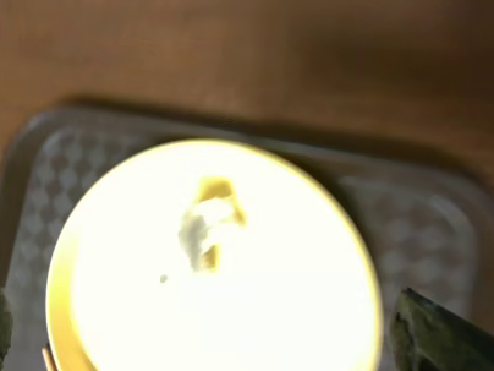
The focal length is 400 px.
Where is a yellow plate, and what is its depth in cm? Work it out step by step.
Location: (261, 331)
Opposite edges: (50, 270), (372, 268)
Size in pixels = sqrt((372 - 50)^2 + (270 - 268)^2) = 322 px
Actual size ≈ 18.3 cm
Depth = focal length * actual size / size in pixels = 400 * 18.3 / 322 = 22.7 cm
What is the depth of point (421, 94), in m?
0.222
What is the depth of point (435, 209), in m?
0.213
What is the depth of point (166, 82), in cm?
25.8
